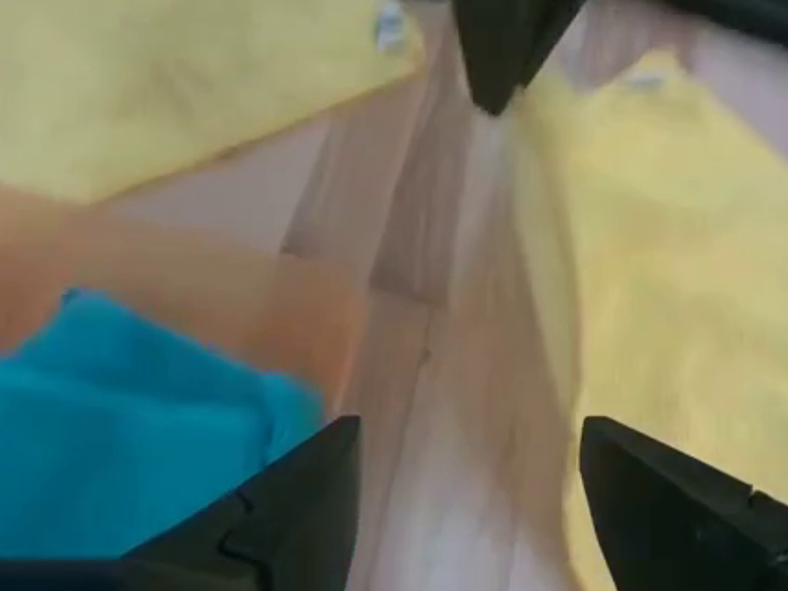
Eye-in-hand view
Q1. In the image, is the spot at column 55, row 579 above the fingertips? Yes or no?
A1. No.

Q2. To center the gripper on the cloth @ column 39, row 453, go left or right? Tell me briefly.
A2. Left, as far as I can tell.

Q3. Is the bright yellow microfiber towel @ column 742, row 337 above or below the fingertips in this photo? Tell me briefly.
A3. In the photo, the bright yellow microfiber towel @ column 742, row 337 is above the fingertips.

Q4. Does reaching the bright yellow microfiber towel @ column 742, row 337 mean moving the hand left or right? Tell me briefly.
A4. Right, that's it.

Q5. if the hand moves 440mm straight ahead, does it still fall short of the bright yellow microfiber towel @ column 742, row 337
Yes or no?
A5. No.

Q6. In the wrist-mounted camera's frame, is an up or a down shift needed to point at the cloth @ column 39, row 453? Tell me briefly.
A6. Go down.

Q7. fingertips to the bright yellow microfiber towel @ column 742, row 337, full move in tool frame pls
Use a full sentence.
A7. It's 157mm to the right, 54mm down and 191mm forward in the gripper's frame.

